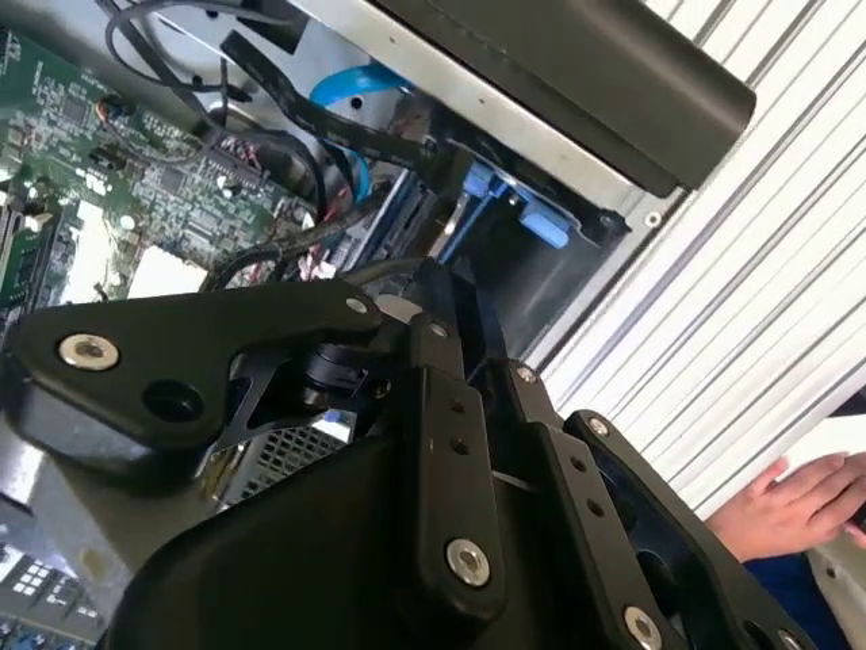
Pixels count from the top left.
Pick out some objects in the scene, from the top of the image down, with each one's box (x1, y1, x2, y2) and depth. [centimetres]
- green circuit board: [0, 28, 291, 307], 29.9 cm
- black cable: [222, 31, 436, 169], 13.4 cm
- black cable: [101, 58, 229, 167], 29.3 cm
- blue cable: [310, 64, 407, 202], 15.0 cm

